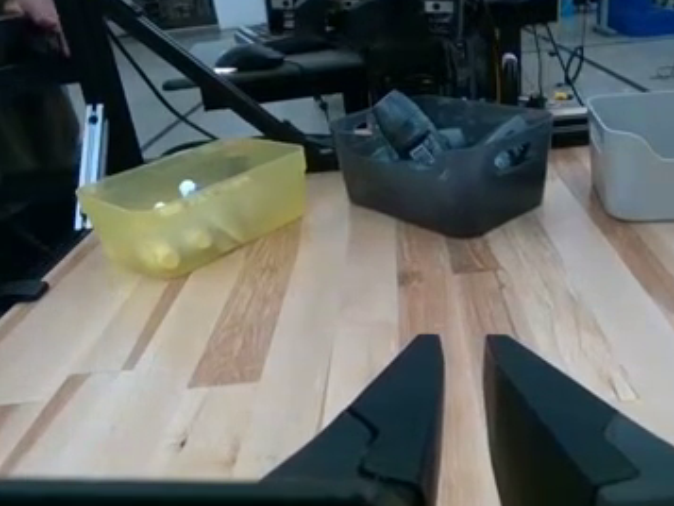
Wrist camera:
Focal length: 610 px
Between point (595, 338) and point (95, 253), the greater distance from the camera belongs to point (95, 253).
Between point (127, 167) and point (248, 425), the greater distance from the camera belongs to point (127, 167).
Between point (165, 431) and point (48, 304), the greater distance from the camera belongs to point (48, 304).
